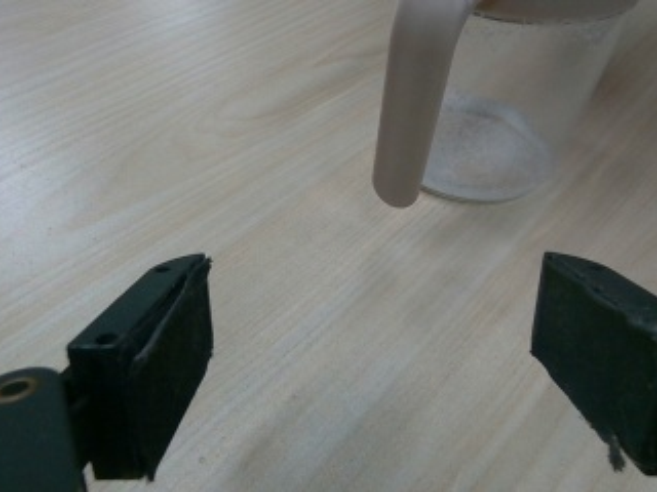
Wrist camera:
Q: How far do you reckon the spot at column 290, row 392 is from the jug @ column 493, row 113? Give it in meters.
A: Somewhere around 0.116 meters.
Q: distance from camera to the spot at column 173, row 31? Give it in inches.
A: I'd estimate 11.2 inches.
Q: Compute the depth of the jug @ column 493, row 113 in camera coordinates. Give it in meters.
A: Roughly 0.154 meters from the viewpoint.
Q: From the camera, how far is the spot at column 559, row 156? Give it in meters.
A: Maybe 0.196 meters.
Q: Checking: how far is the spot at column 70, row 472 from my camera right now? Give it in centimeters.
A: The spot at column 70, row 472 sits about 4.8 centimeters away.
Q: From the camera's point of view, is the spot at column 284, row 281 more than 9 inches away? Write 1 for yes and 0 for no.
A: 0
